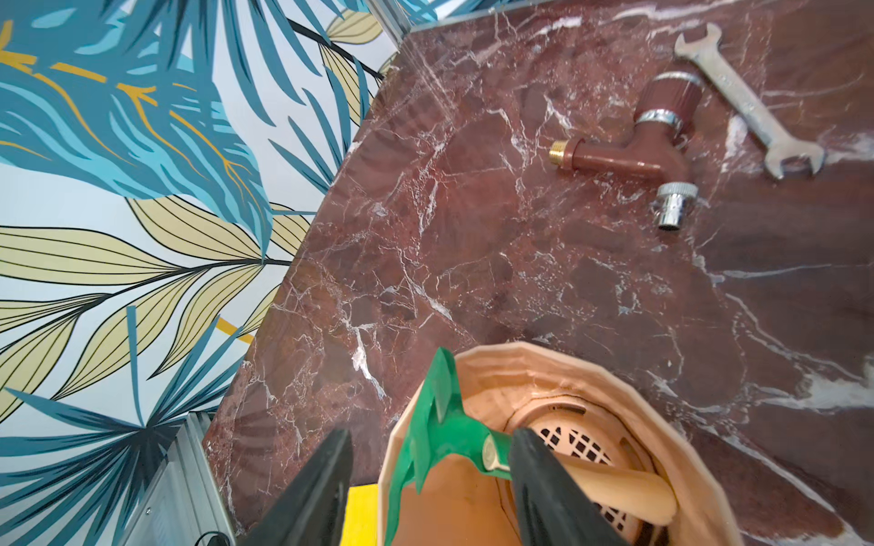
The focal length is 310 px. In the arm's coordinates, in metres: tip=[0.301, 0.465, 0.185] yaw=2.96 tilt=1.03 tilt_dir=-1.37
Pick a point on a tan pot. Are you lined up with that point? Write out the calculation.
Tan pot: pixel (571, 406)
Spot straight below the gripper: (505, 439)
Gap right in the picture ≈ 0.020 m
Gap up in the picture ≈ 0.018 m
Picture right, in the arm's axes = (cos(yaw), sin(yaw)) = (cos(2.96), sin(2.96)) = (-0.984, 0.181)
Picture up, in the arm's axes = (-sin(yaw), cos(yaw)) = (-0.181, -0.984)
Move = gap right × picture right + gap up × picture up = 0.020 × (-0.984, 0.181) + 0.018 × (-0.181, -0.984) = (-0.023, -0.014) m
Target = tip + move = (0.301, 0.465) + (-0.023, -0.014) = (0.278, 0.451) m
Distance to move = √((-0.023)² + (-0.014)²) = 0.027 m
Lined up (within 0.02 m)? 0.027 ≥ 0.02, so no
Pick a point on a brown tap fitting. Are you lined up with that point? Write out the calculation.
Brown tap fitting: pixel (647, 158)
Spot straight below the gripper: (505, 439)
Gap right in the picture ≈ 0.103 m
Gap up in the picture ≈ 0.175 m
Picture right, in the arm's axes = (cos(yaw), sin(yaw)) = (cos(2.96), sin(2.96)) = (-0.984, 0.181)
Picture up, in the arm's axes = (-sin(yaw), cos(yaw)) = (-0.181, -0.984)
Move = gap right × picture right + gap up × picture up = 0.103 × (-0.984, 0.181) + 0.175 × (-0.181, -0.984) = (-0.133, -0.154) m
Target = tip + move = (0.301, 0.465) + (-0.133, -0.154) = (0.168, 0.311) m
Distance to move = √((-0.133)² + (-0.154)²) = 0.203 m
Lined up (within 0.02 m)? 0.203 ≥ 0.02, so no
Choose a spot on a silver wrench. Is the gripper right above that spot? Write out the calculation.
Silver wrench: pixel (784, 146)
Spot straight below the gripper: (505, 439)
Gap right in the picture ≈ 0.175 m
Gap up in the picture ≈ 0.161 m
Picture right, in the arm's axes = (cos(yaw), sin(yaw)) = (cos(2.96), sin(2.96)) = (-0.984, 0.181)
Picture up, in the arm's axes = (-sin(yaw), cos(yaw)) = (-0.181, -0.984)
Move = gap right × picture right + gap up × picture up = 0.175 × (-0.984, 0.181) + 0.161 × (-0.181, -0.984) = (-0.201, -0.127) m
Target = tip + move = (0.301, 0.465) + (-0.201, -0.127) = (0.100, 0.338) m
Distance to move = √((-0.201)² + (-0.127)²) = 0.238 m
Lined up (within 0.02 m)? 0.238 ≥ 0.02, so no
